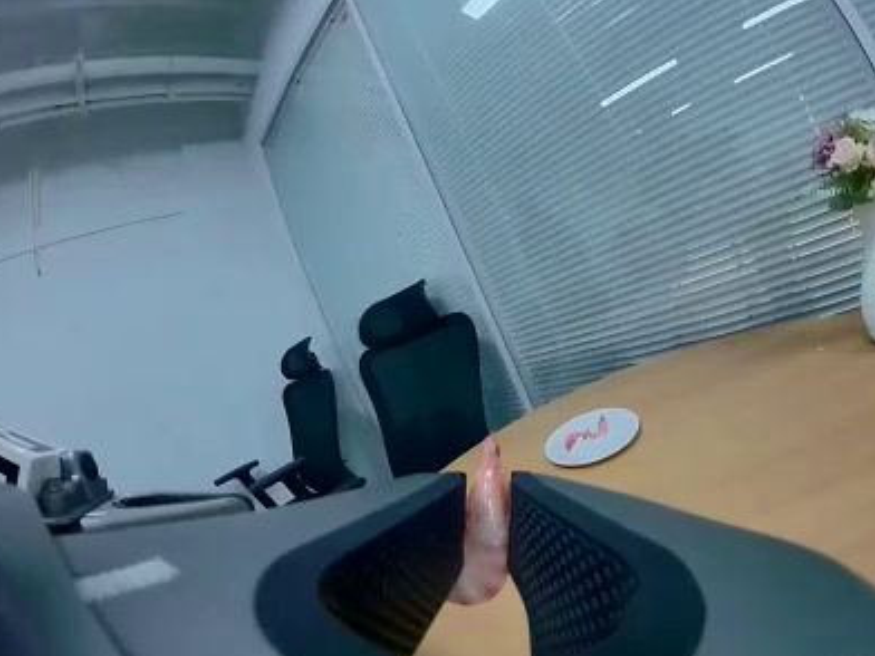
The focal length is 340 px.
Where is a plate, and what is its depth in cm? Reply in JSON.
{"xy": [590, 440], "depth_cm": 48.9}
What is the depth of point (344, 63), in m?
1.08
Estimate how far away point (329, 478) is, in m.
1.32
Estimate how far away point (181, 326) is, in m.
1.37
